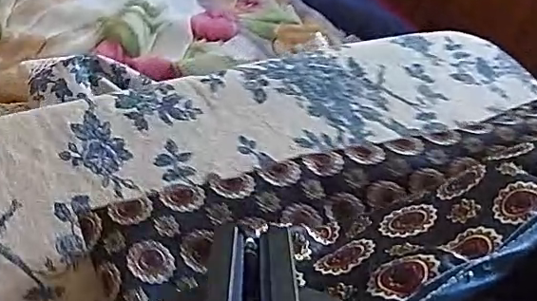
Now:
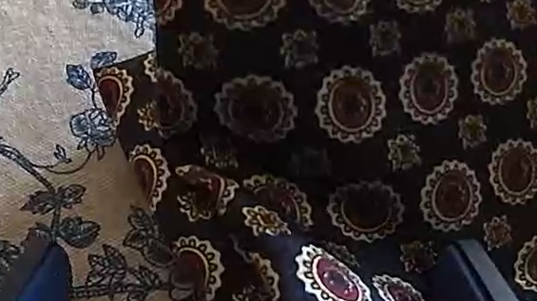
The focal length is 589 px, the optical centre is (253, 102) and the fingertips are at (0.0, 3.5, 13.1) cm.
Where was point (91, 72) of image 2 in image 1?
[72, 211]
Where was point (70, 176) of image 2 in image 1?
[55, 279]
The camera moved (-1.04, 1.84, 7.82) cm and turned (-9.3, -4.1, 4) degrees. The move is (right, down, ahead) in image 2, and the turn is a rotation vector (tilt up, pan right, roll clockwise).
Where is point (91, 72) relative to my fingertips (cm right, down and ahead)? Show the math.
Same point in image 1: (72, 211)
Lens distortion: too large to triangulate
Estimated depth ~ 16.3 cm
Right of the camera = (x - centre x) * depth / focal length = (91 - 253) * 16.3 / 589 = -4.5 cm
Down from the camera = (y - centre y) * depth / focal length = (72 - 102) * 16.3 / 589 = -0.8 cm
From the fingertips = (right, down, depth) - fingertips = (-4.5, -0.8, 16.3) - (0.0, 3.5, 13.1) = (-4.5, -4.3, 3.2) cm
Between the fingers? no
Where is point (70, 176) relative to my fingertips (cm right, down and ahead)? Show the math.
Same point in image 1: (55, 279)
Lens distortion: too large to triangulate
Estimated depth ~ 14.1 cm
Right of the camera = (x - centre x) * depth / focal length = (70 - 253) * 14.1 / 589 = -4.4 cm
Down from the camera = (y - centre y) * depth / focal length = (176 - 102) * 14.1 / 589 = 1.8 cm
From the fingertips = (right, down, depth) - fingertips = (-4.4, 1.8, 14.1) - (0.0, 3.5, 13.1) = (-4.4, -1.7, 1.0) cm
Between the fingers? maybe
